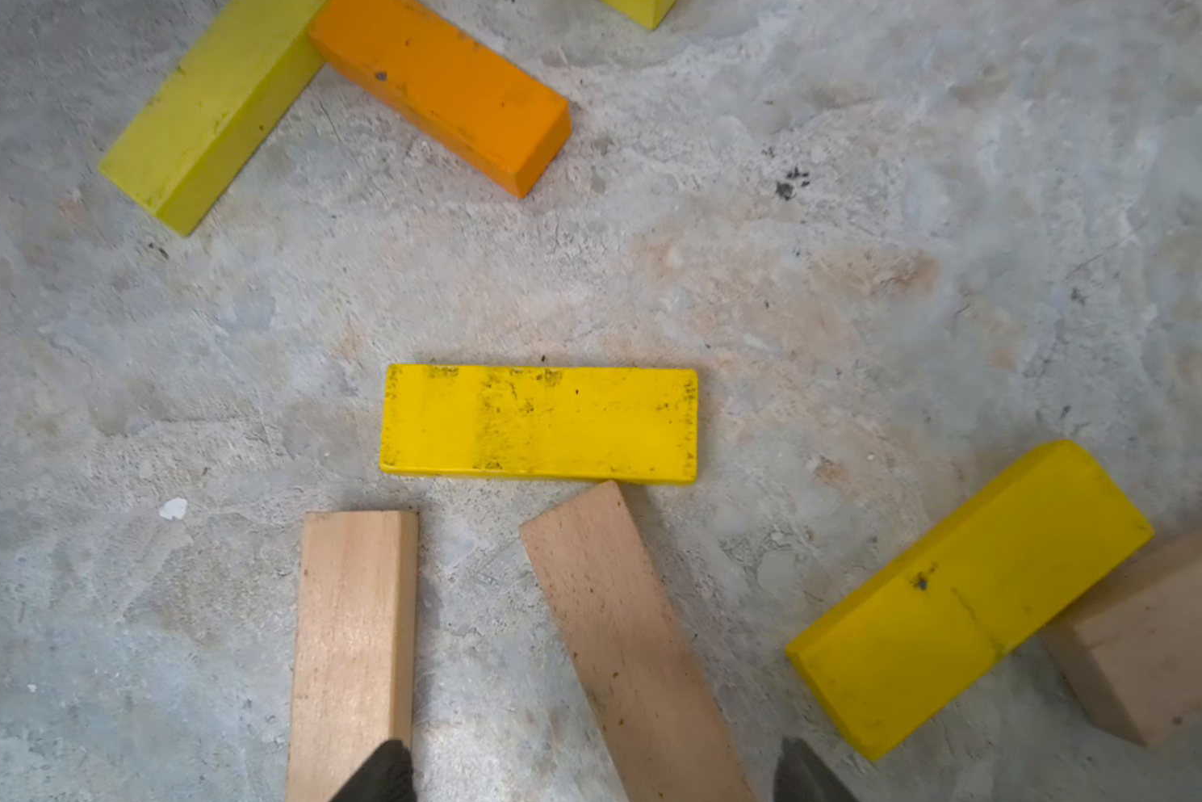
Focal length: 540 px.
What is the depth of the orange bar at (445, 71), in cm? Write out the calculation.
Physical size: about 3.1 cm
Endpoints: (411, 120), (469, 37)
Size in pixels = sqrt((469 - 411)^2 + (120 - 37)^2) = 101 px
Depth = focal length * physical size / size in pixels = 540 * 3.1 / 101 = 16.6 cm
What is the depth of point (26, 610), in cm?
17.5
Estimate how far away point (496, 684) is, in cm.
15.9
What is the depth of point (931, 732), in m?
0.148
